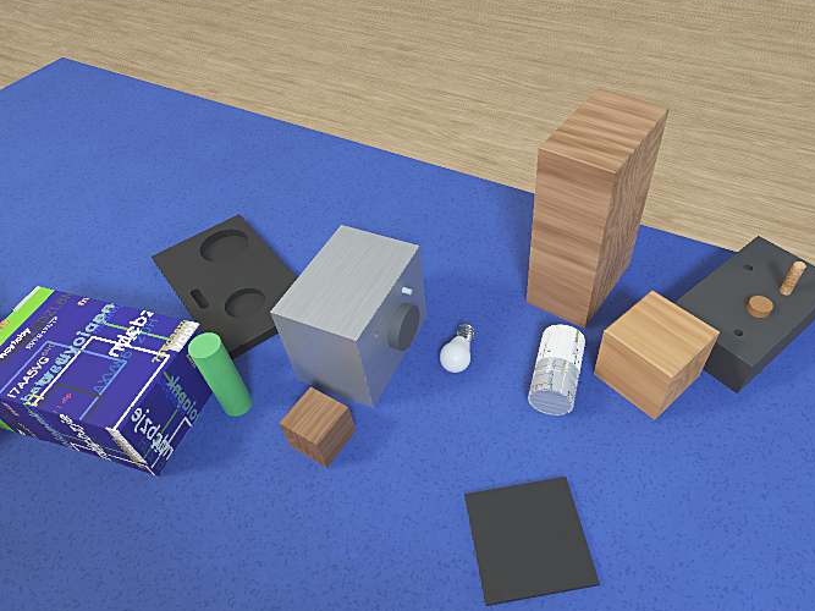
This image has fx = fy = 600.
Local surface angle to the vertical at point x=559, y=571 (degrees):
90 deg
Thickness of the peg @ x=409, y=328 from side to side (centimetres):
4cm
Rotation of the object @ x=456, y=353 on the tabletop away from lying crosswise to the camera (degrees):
67 deg
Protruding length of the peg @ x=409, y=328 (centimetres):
1cm
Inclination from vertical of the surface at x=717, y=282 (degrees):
90 deg
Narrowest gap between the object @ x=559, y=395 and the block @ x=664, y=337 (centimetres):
1cm
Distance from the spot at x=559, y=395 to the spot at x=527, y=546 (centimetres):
10cm
